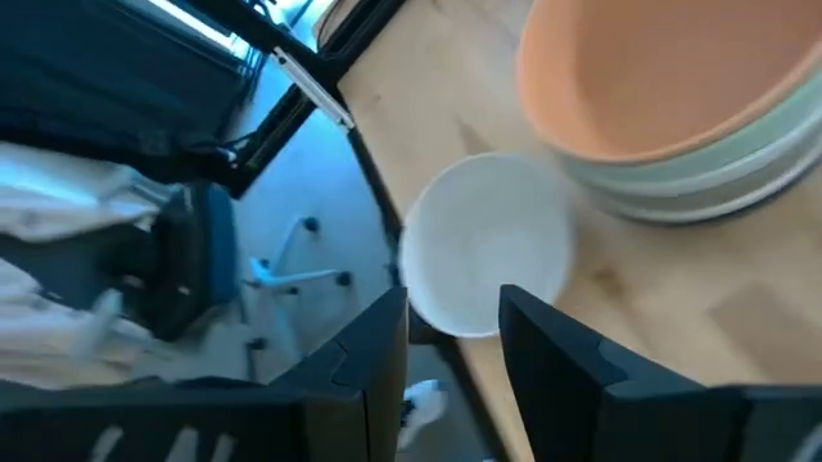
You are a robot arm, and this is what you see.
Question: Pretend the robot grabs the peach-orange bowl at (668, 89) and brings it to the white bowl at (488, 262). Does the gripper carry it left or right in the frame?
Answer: left

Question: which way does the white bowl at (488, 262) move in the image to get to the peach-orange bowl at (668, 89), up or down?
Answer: up

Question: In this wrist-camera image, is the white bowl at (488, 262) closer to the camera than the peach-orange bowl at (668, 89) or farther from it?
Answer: farther

